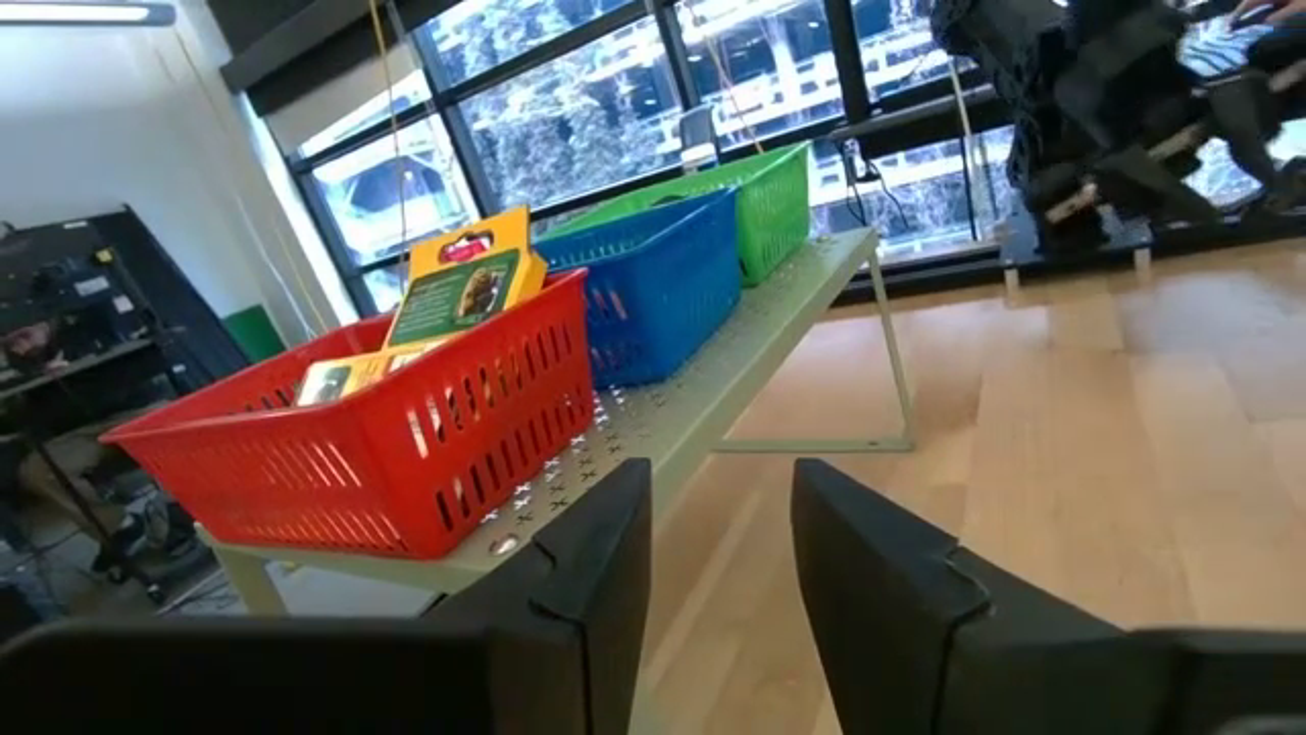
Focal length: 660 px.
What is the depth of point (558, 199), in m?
3.67
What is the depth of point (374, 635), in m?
0.04
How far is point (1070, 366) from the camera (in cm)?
47.4
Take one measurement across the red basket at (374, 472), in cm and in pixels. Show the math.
True span: about 16.9 cm
Opposite edges: (168, 491), (591, 396)
Span in pixels = sqrt((591 - 168)^2 + (491 - 396)^2) = 434 px
